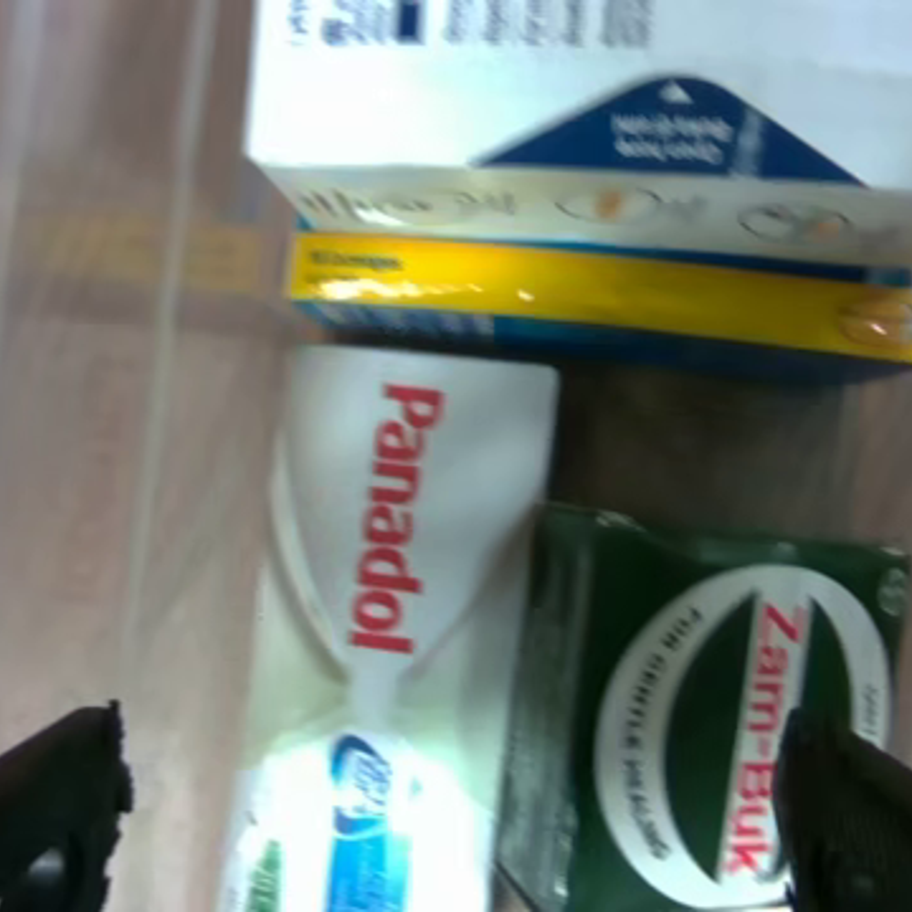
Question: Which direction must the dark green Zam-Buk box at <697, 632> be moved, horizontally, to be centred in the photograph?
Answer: Left

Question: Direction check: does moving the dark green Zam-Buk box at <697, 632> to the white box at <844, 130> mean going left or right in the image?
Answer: Right

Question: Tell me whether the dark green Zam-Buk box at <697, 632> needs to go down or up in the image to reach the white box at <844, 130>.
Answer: Up

